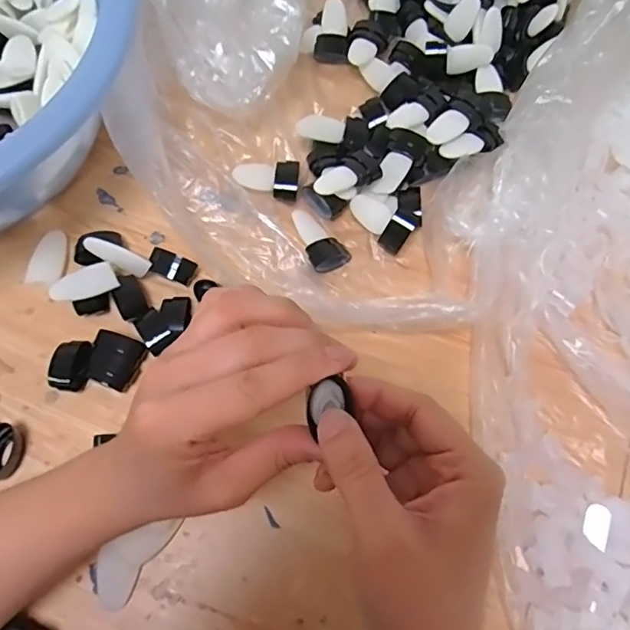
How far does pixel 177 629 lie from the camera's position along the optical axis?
1.003 ft

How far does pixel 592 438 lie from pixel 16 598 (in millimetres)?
344

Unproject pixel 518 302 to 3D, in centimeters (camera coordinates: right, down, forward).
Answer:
(13.4, -0.8, 34.8)

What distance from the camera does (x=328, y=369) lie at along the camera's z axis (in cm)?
20.9

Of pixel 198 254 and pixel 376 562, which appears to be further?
pixel 198 254

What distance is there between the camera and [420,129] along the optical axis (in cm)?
41.0

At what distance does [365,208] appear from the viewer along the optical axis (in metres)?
0.39

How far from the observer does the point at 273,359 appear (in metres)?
0.21

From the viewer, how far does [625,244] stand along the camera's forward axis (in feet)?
1.30

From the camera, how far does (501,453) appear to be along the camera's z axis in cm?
34.2

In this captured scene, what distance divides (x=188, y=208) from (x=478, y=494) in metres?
0.29

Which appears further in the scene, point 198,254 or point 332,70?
point 332,70

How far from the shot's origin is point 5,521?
0.808ft

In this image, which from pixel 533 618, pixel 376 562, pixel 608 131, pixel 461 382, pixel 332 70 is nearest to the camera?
pixel 376 562

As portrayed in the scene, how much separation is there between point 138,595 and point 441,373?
0.779 ft

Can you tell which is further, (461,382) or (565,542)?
(461,382)

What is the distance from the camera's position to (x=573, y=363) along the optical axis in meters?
0.36

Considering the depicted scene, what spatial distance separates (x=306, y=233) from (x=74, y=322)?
175mm

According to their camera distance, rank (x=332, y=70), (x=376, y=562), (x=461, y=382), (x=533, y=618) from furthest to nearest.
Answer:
1. (x=332, y=70)
2. (x=461, y=382)
3. (x=533, y=618)
4. (x=376, y=562)

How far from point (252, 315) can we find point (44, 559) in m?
0.15

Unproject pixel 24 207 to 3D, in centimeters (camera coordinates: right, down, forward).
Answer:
(-20.6, -7.6, 37.3)

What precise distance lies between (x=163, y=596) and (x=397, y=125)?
361 mm

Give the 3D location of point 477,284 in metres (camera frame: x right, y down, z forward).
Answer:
(0.109, -0.020, 0.354)
